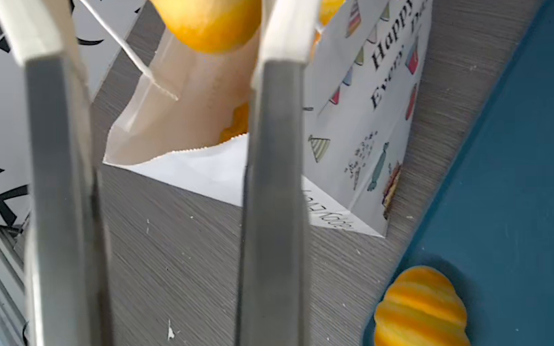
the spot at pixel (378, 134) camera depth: 0.364 m
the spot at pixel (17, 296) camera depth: 0.653 m
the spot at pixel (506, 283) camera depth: 0.429 m
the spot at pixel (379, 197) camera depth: 0.426 m
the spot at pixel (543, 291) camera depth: 0.420 m
